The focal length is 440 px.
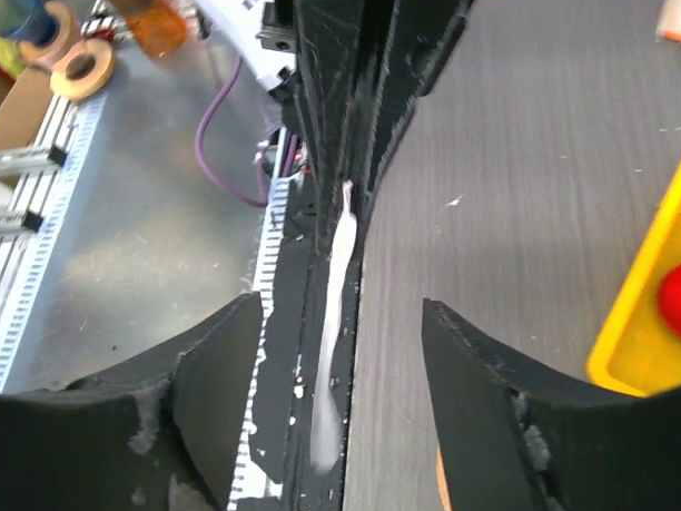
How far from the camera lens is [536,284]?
0.43m

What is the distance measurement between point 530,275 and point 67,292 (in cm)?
58.6

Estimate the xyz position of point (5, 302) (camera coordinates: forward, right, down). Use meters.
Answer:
(0.621, -0.477, 0.066)

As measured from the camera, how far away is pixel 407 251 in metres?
0.48

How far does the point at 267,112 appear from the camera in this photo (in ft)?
2.02

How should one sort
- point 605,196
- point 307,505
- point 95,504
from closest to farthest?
point 95,504
point 307,505
point 605,196

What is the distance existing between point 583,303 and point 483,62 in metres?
0.32

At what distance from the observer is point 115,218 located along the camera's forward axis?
620 mm

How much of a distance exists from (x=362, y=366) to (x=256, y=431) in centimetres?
12.9

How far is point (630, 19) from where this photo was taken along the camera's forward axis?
508 millimetres

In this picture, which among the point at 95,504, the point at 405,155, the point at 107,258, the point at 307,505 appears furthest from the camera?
the point at 107,258

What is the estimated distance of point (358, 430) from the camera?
1.391ft

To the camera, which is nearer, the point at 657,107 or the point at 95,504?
the point at 95,504

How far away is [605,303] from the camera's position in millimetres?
403

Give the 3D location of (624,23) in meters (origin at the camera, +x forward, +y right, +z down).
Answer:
(0.507, 0.338, -0.275)

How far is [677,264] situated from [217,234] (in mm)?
499

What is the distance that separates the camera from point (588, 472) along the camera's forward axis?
0.170 feet

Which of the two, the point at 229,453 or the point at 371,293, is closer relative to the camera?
the point at 229,453

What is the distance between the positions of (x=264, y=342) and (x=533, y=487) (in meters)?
0.44

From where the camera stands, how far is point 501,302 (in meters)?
0.43

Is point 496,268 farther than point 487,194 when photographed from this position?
No

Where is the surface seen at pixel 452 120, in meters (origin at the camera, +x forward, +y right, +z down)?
(0.525, 0.136, -0.163)

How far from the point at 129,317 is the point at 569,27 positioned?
656mm
